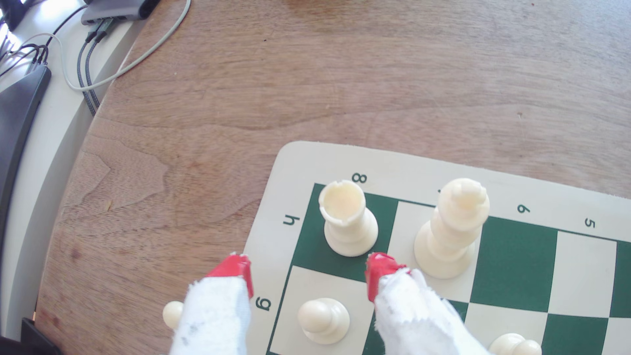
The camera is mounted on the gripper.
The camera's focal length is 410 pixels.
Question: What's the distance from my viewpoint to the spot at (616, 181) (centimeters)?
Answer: 15.6 centimeters from the camera.

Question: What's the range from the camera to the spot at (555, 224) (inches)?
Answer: 6.1 inches from the camera.

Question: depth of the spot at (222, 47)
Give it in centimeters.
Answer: Depth: 22.6 centimeters.

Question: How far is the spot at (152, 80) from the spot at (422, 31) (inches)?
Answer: ~6.5 inches

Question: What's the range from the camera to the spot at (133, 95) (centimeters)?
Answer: Depth: 22.4 centimeters.

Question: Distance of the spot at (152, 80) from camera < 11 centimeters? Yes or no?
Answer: no

